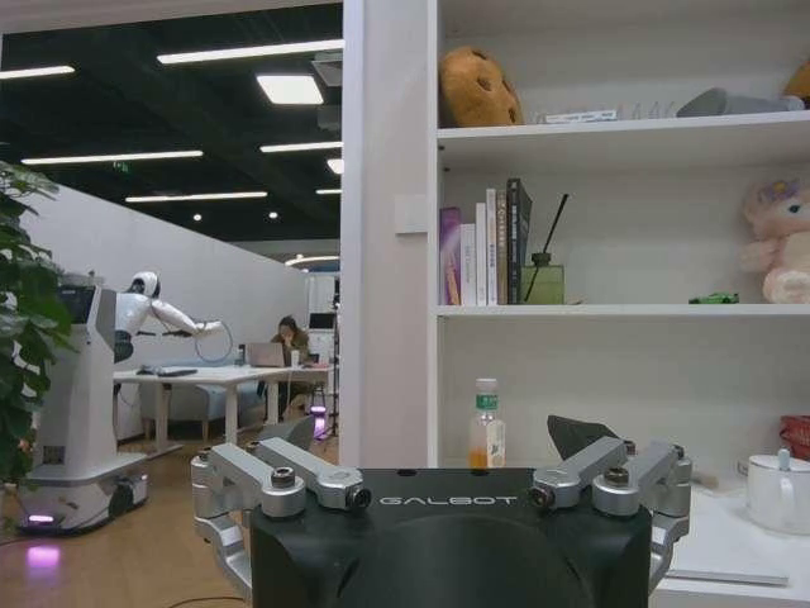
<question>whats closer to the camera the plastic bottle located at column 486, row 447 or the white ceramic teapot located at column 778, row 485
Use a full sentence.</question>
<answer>Of the white ceramic teapot located at column 778, row 485 and the plastic bottle located at column 486, row 447, the one nearer the lens is the white ceramic teapot.</answer>
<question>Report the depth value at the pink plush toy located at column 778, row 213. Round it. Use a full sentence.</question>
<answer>The range from the camera to the pink plush toy located at column 778, row 213 is 1.01 m.</answer>
